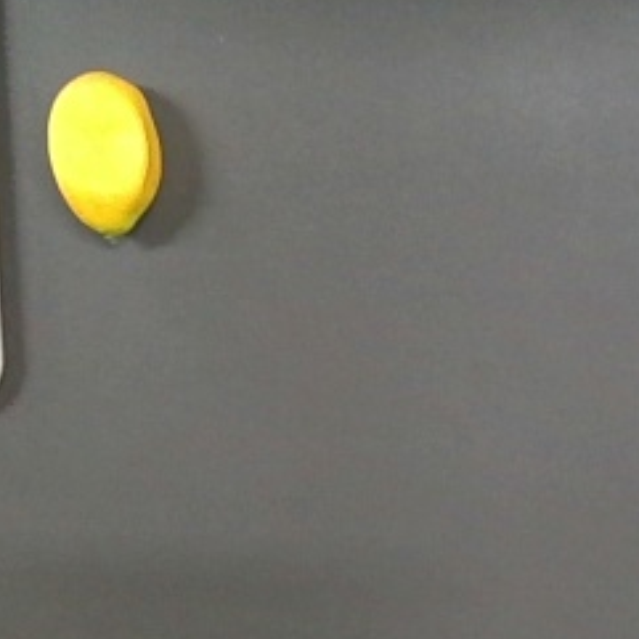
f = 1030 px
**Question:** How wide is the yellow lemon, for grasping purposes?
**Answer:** roughly 2 inches

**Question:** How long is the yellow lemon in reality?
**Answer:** Best guess, 3 inches.

